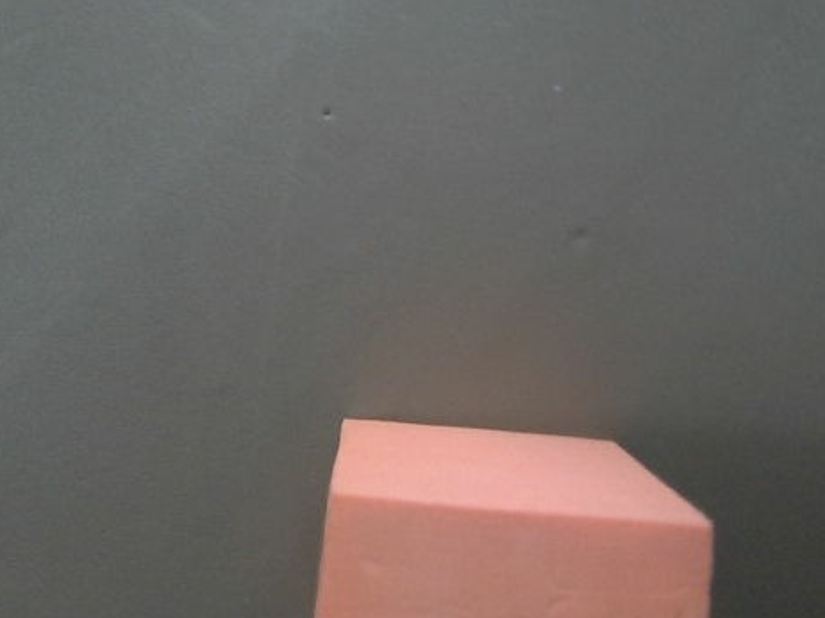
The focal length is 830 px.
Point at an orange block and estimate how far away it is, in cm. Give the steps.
Pixel: (470, 534)
Opposite edges: (325, 530), (711, 530)
Size in the image = 711 - 325 = 386 px
Real size ≈ 6.2 cm
Depth = focal length * real size / size in the image = 830 * 6.2 / 386 = 13.3 cm
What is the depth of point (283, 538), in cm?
18.9
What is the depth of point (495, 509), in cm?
13.3
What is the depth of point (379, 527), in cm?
13.2
